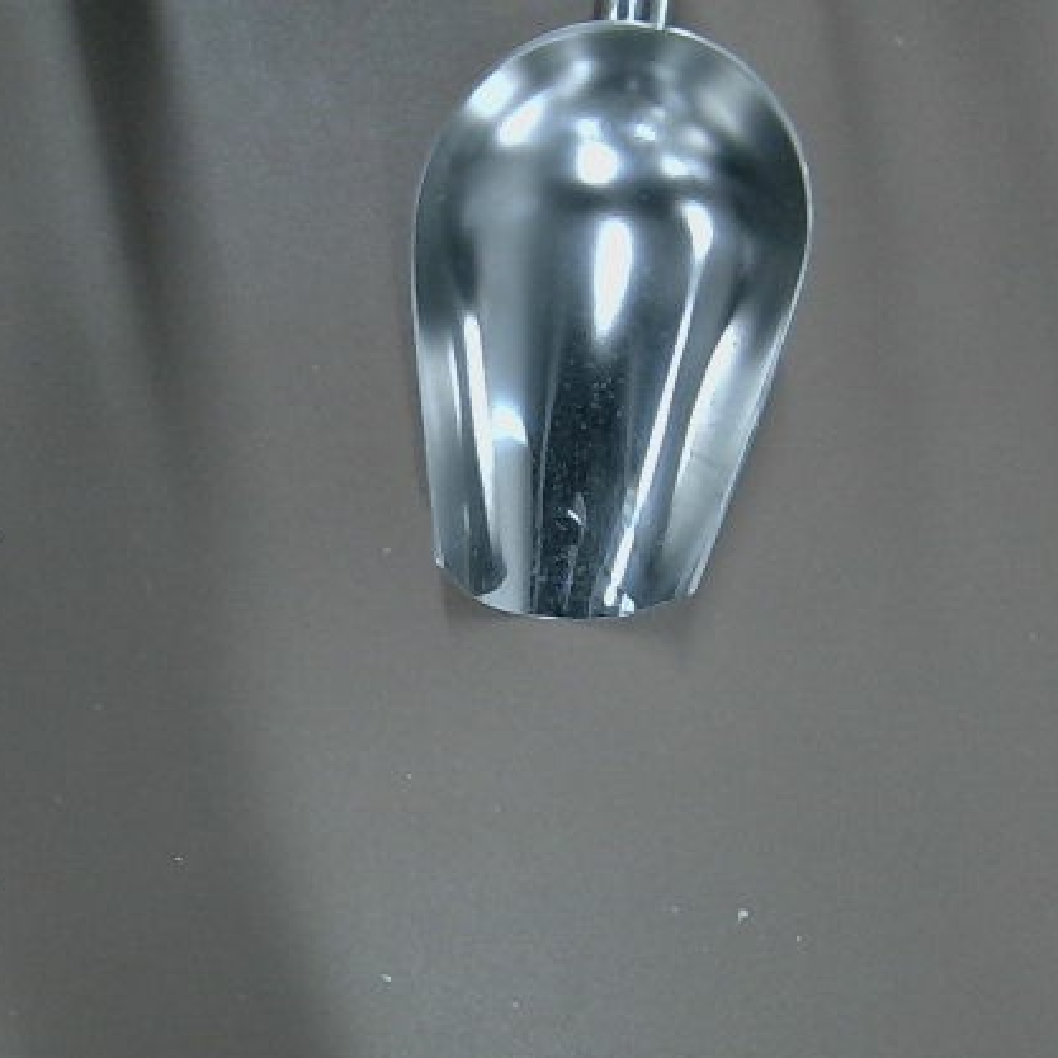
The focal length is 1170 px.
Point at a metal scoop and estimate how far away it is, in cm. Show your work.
Position in the image: (612, 222)
Edge pixels: (414, 309), (792, 309)
Span in pixels = 792 − 414 = 378 px
Real span ≈ 9.4 cm
Distance from the camera = focal length × real span ÷ span in pixels = 1170 × 9.4 ÷ 378 = 29.1 cm
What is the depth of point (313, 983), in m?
0.338
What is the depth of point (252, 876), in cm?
33.6
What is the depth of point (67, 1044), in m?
0.339
